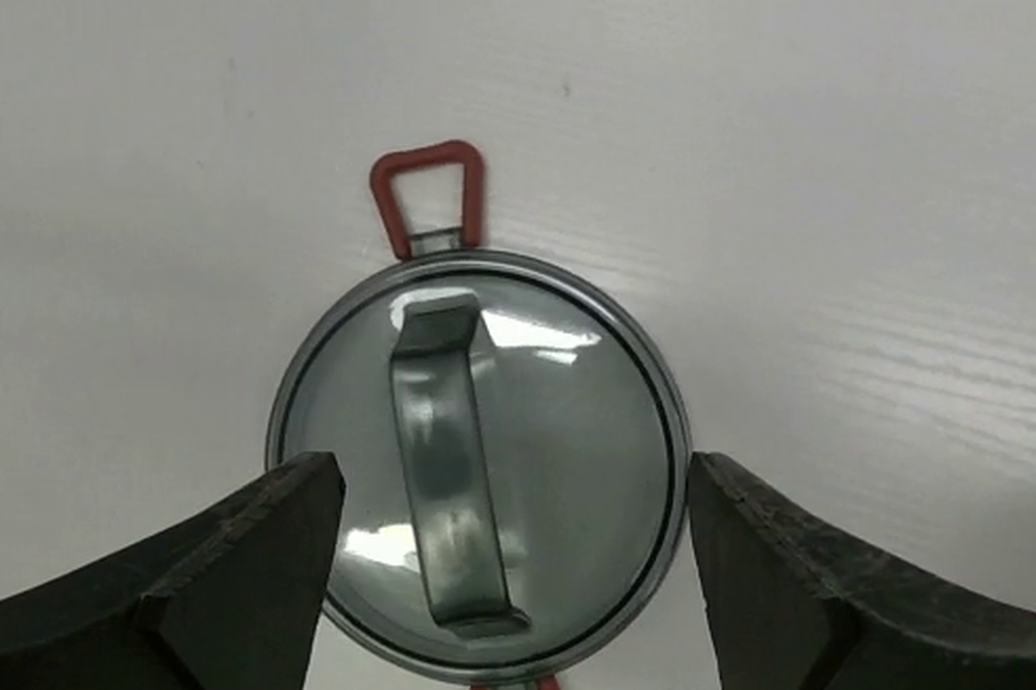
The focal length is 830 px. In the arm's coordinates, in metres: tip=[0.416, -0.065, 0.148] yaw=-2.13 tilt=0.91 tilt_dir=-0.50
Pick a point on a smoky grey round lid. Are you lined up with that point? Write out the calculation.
Smoky grey round lid: pixel (499, 414)
Spot straight below the gripper: (556, 435)
Error right in the picture ≈ -0.019 m
Error up in the picture ≈ 0.008 m
Picture right, in the arm's axes = (cos(yaw), sin(yaw)) = (cos(-2.13), sin(-2.13)) = (-0.531, -0.848)
Picture up, in the arm's axes = (-sin(yaw), cos(yaw)) = (0.848, -0.531)
Move = error right × picture right + error up × picture up = -0.019 × (-0.531, -0.848) + 0.008 × (0.848, -0.531) = (0.017, 0.012) m
Goal = tip + move = (0.416, -0.065) + (0.017, 0.012) = (0.433, -0.053) m
Length of the move = √(0.017² + 0.012²) = 0.021 m
Lined up (within 0.02 m)? 0.021 ≥ 0.02, so no
